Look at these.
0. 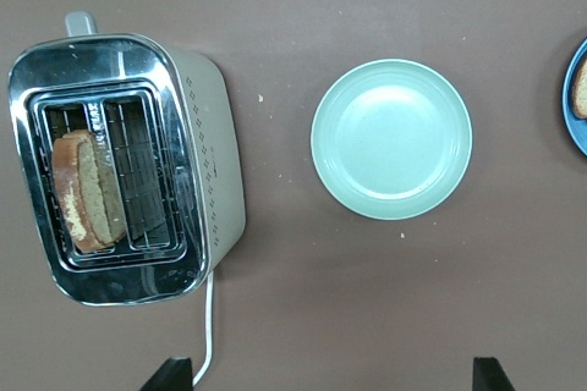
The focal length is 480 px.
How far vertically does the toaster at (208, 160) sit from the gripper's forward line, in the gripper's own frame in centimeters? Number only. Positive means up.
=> 6.3
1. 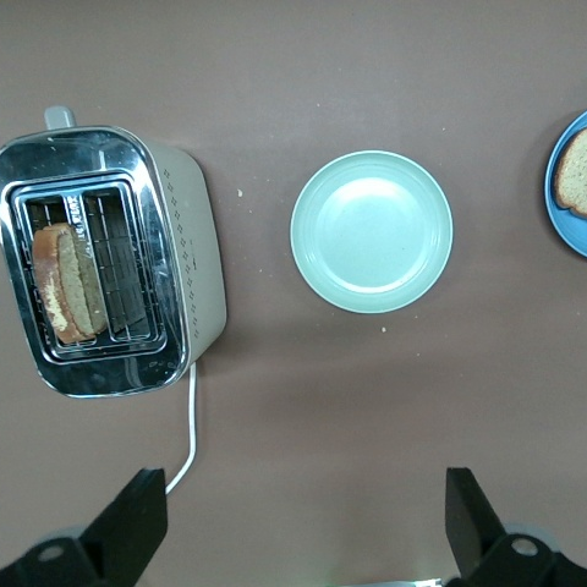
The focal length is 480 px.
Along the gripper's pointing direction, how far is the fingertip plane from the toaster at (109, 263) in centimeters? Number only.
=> 30.2
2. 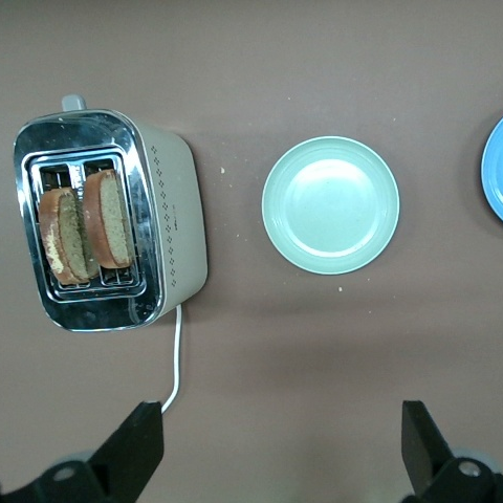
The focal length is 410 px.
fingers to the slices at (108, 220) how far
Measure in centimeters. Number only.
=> 33.8
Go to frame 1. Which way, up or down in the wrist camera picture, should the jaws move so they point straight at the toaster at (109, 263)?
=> up
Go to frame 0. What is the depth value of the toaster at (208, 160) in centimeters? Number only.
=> 46.6
